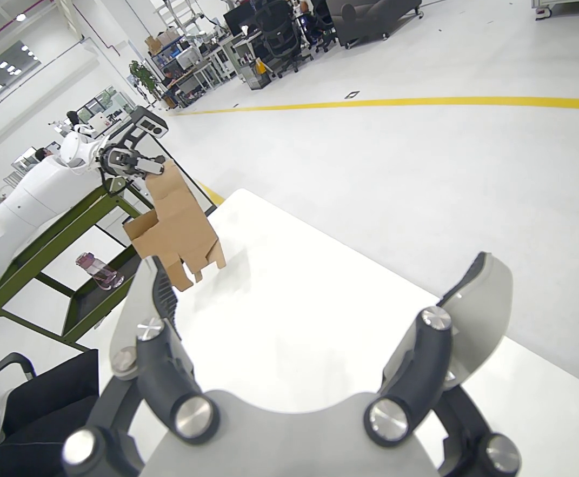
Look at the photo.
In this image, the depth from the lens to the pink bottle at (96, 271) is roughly 1.055 m.
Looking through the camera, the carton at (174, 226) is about 0.493 m away.
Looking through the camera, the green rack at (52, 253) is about 0.877 m away.
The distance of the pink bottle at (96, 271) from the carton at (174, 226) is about 0.816 m.
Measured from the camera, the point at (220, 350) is 0.472 m away.
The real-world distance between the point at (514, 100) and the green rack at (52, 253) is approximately 2.387 m.
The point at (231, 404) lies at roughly 0.064 m from the camera.
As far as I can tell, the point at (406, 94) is 2.006 m from the camera.
